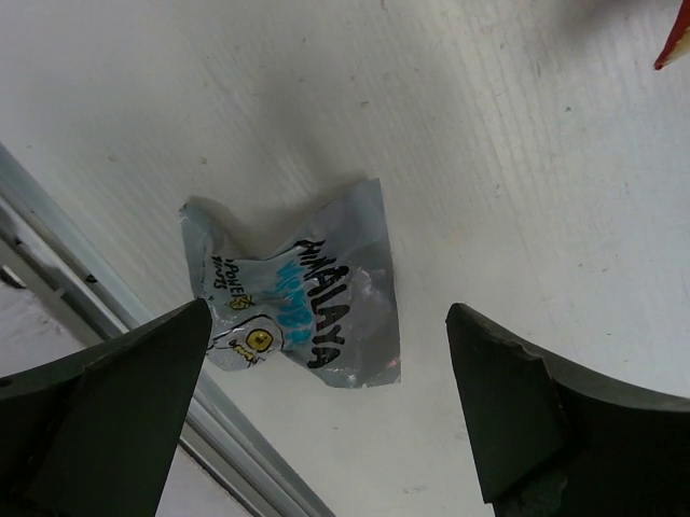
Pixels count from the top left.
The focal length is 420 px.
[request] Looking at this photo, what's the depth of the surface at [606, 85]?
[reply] 14.2cm
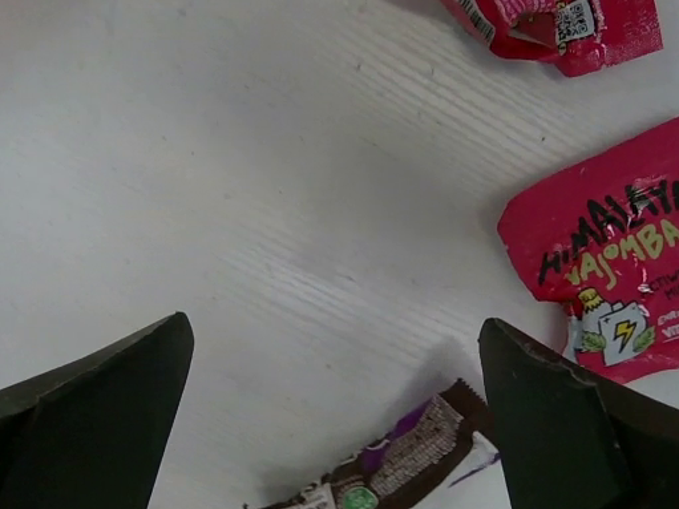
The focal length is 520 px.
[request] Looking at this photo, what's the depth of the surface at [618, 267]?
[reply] 21.1cm
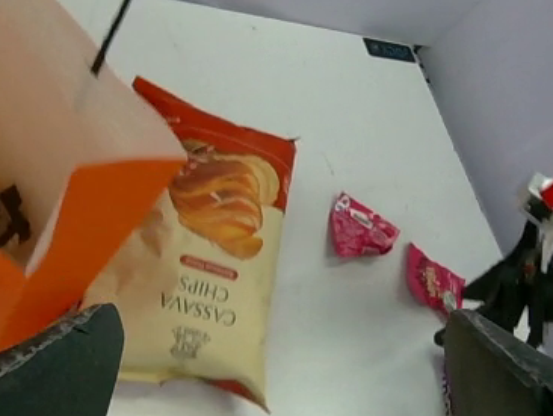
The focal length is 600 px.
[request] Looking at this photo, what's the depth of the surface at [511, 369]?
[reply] 9.9cm
